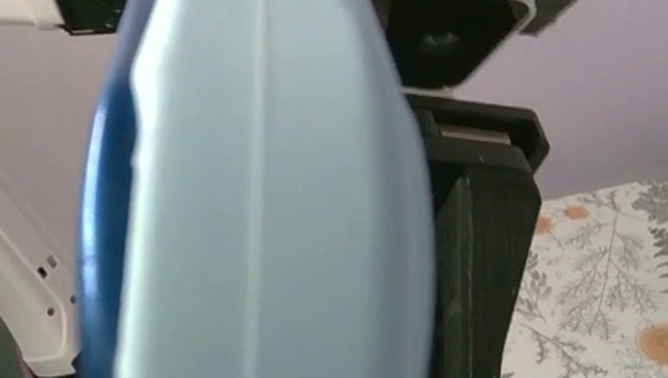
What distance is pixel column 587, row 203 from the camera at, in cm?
Roughly 72.1 centimetres.
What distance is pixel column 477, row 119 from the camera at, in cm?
Roughly 19.9 centimetres.
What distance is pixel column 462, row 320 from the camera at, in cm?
Roughly 16.1 centimetres.
